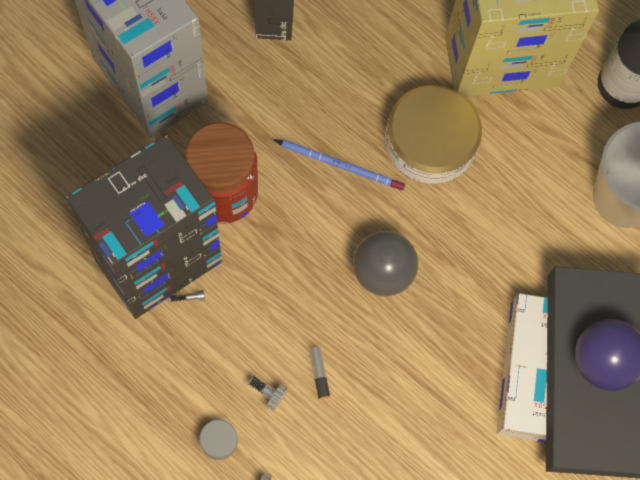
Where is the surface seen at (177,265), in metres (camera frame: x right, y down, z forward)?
(-0.117, 0.021, 1.007)

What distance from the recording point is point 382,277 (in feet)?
3.39

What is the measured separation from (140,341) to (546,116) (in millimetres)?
425

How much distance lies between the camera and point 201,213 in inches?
36.73

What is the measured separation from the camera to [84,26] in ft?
3.51

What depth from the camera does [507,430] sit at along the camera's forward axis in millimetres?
1019

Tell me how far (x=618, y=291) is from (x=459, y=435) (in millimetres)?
181

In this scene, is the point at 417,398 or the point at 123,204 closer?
the point at 123,204

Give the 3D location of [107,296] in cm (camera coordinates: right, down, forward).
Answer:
(-18.5, 4.9, 107.0)

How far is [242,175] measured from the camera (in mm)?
1006

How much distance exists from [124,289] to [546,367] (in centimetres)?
35.6

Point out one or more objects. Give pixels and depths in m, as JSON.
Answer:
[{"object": "jar", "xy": [225, 168], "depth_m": 1.007}, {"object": "battery", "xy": [319, 372], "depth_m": 1.046}]

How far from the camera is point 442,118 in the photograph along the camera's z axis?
43.12 inches

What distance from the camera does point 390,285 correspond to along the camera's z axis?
1.04m

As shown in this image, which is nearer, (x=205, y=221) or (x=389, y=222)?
(x=205, y=221)

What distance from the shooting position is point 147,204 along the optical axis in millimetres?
919

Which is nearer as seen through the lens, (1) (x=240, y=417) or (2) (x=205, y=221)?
(2) (x=205, y=221)

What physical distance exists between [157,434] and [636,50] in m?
0.53
